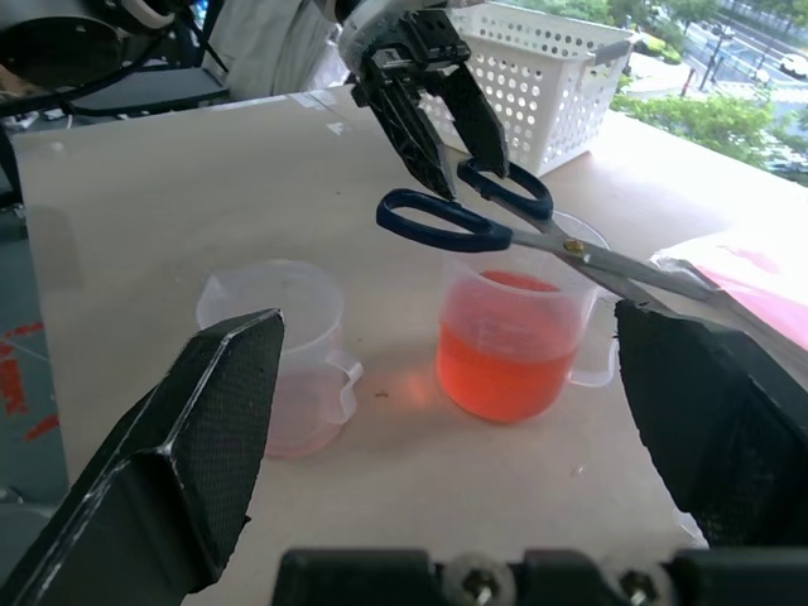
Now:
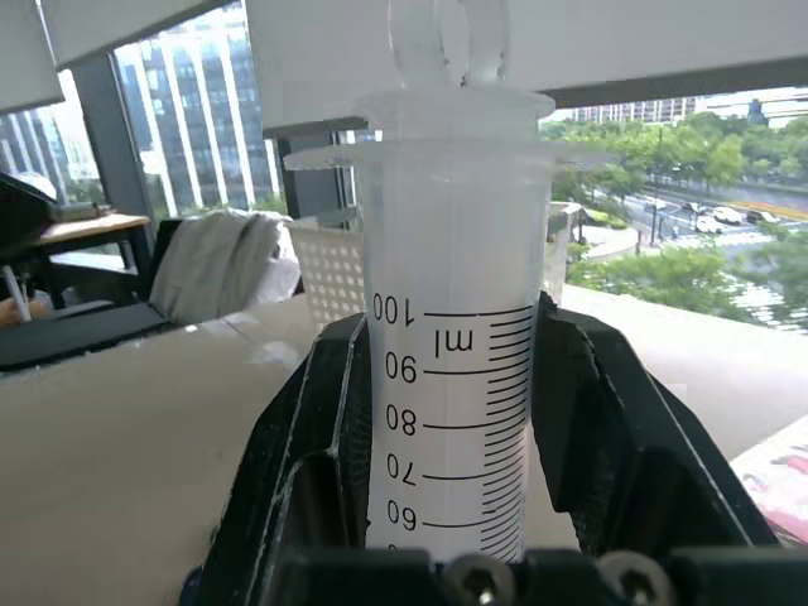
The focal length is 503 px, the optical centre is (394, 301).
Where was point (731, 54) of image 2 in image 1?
out of view
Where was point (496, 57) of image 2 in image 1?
out of view
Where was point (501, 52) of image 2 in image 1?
out of view
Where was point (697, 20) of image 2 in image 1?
out of view
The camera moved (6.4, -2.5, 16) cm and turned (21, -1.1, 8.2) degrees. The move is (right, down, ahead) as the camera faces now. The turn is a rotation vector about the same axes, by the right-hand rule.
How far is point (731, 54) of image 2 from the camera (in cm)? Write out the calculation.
Match in image 1: out of view, so can't triangulate
Depth ≈ 39.0 cm
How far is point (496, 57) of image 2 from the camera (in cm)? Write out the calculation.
Match in image 1: out of view, so can't triangulate
Depth ≈ 8.8 cm
